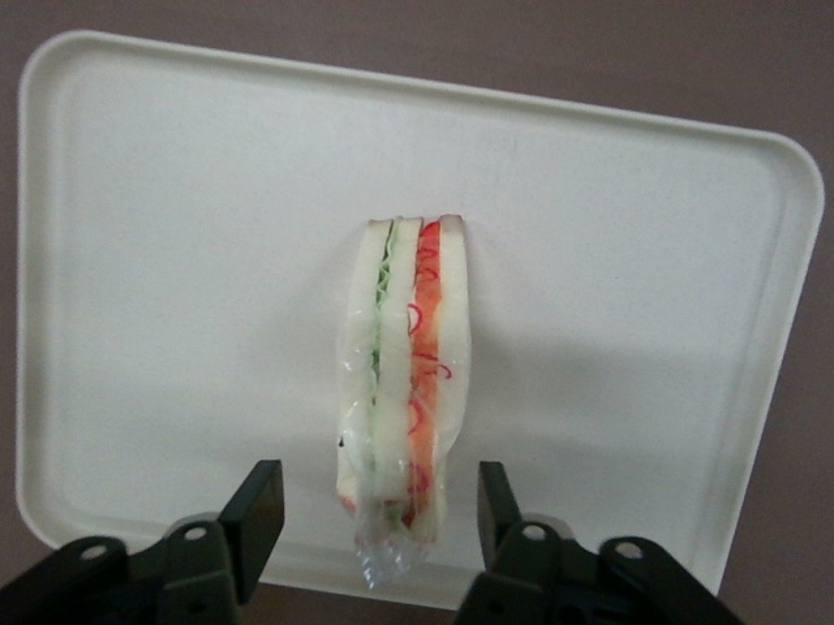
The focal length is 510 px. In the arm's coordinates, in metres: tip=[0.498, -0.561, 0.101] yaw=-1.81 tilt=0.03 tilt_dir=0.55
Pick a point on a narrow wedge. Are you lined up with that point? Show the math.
Narrow wedge: at (402, 392)
Going straight down, the gripper lands at: (389, 450)
Offset right in the picture ~ 0.005 m
Offset up in the picture ~ 0.021 m
Picture right, in the arm's axes = (cos(yaw), sin(yaw)) = (cos(-1.81), sin(-1.81)) = (-0.237, -0.972)
Picture up, in the arm's axes = (-sin(yaw), cos(yaw)) = (0.972, -0.237)
Move = offset right * picture right + offset up * picture up = 0.005 * (-0.237, -0.972) + 0.021 * (0.972, -0.237) = (0.019, -0.010) m
Goal = tip + move = (0.498, -0.561) + (0.019, -0.010) = (0.517, -0.571) m
Distance to move = sqrt(0.019**2 + (-0.010)**2) = 0.021 m
Lined up (within 0.02 m)? 0.021 >= 0.02, so no
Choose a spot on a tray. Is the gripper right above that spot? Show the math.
Tray: at (158, 261)
Going straight down, the gripper lands at: (389, 450)
Offset right in the picture ~ -0.120 m
Offset up in the picture ~ 0.069 m
Picture right, in the arm's axes = (cos(yaw), sin(yaw)) = (cos(-1.81), sin(-1.81)) = (-0.237, -0.972)
Picture up, in the arm's axes = (-sin(yaw), cos(yaw)) = (0.972, -0.237)
Move = offset right * picture right + offset up * picture up = -0.120 * (-0.237, -0.972) + 0.069 * (0.972, -0.237) = (0.096, 0.100) m
Goal = tip + move = (0.498, -0.561) + (0.096, 0.100) = (0.594, -0.461) m
Distance to move = sqrt(0.096**2 + 0.100**2) = 0.139 m
Lined up (within 0.02 m)? 0.139 >= 0.02, so no
